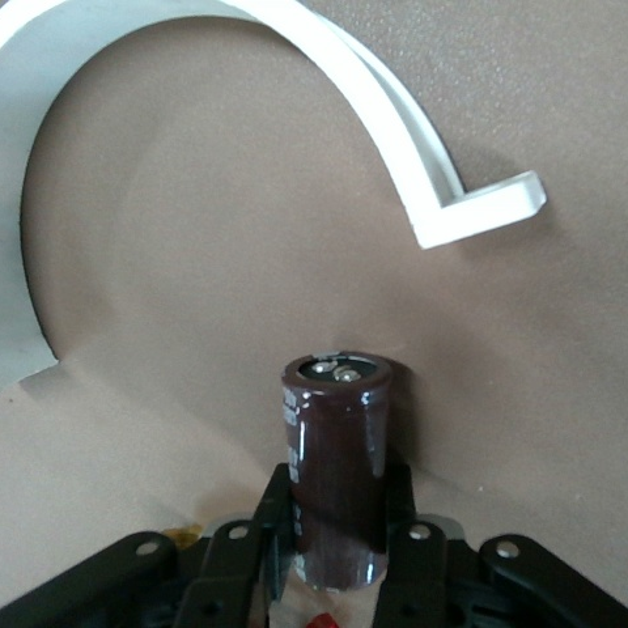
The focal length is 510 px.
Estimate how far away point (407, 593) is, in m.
0.09
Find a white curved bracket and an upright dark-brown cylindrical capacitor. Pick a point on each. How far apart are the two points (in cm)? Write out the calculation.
White curved bracket: pixel (304, 29), depth ≈ 10.6 cm
Upright dark-brown cylindrical capacitor: pixel (335, 462), depth ≈ 13.0 cm
Offset across the image ≈ 9.8 cm
Depth offset = 13.0 - 10.6 = 2.4 cm
Total distance = √(offset across the image² + depth offset²) = √(9.8² + 2.4²) = 10.1 cm
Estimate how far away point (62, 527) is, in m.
0.21
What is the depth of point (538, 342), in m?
0.14
